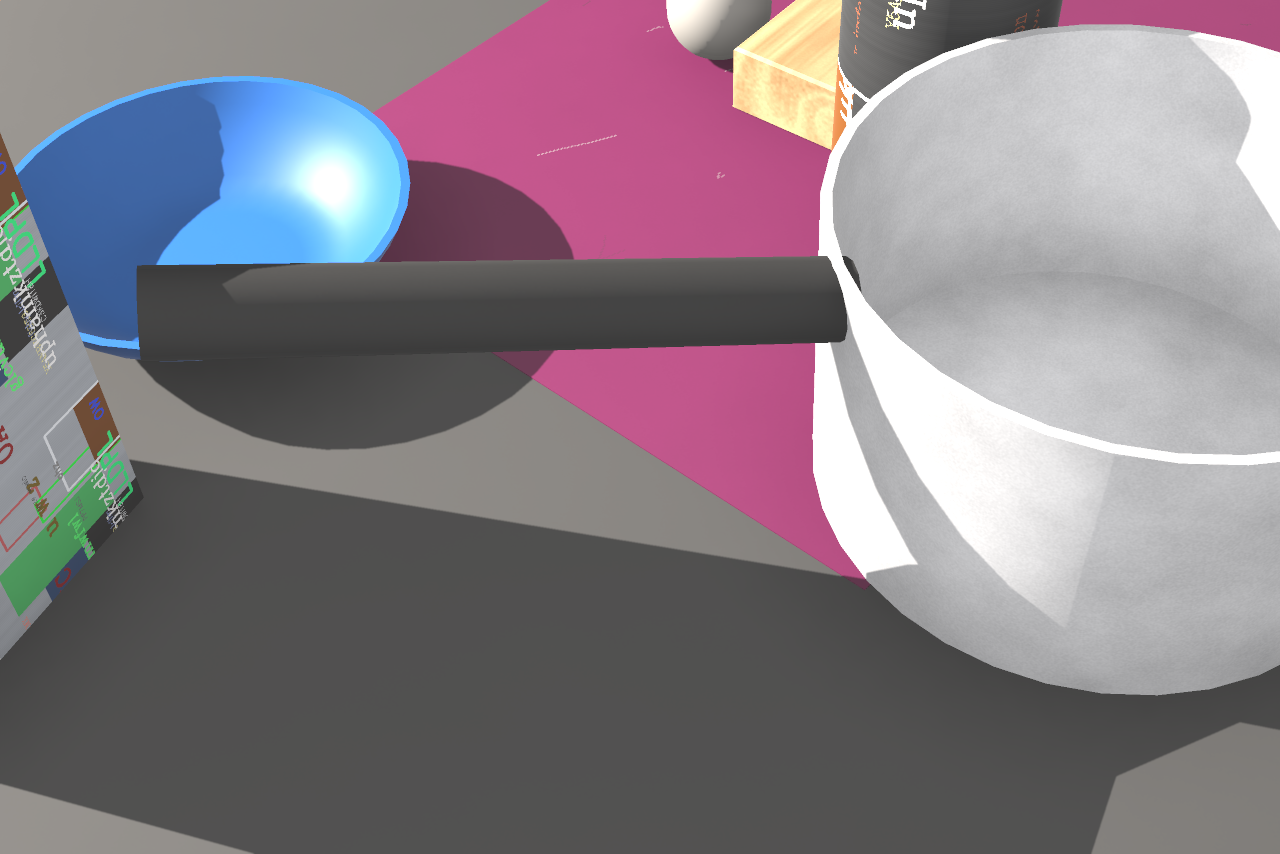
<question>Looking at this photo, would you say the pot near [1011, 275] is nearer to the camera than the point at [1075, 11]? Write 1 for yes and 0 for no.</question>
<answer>1</answer>
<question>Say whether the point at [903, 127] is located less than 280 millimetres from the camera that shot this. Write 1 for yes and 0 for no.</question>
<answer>0</answer>
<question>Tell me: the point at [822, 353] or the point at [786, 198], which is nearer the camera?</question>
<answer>point at [822, 353]</answer>
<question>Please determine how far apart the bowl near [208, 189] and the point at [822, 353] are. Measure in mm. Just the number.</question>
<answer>250</answer>
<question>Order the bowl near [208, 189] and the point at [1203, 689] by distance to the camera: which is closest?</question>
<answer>point at [1203, 689]</answer>
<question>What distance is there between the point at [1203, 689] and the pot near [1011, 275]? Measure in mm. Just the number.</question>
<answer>161</answer>
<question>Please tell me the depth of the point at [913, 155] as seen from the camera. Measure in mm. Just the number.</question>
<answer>479</answer>
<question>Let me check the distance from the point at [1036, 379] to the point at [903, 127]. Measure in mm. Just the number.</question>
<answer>92</answer>
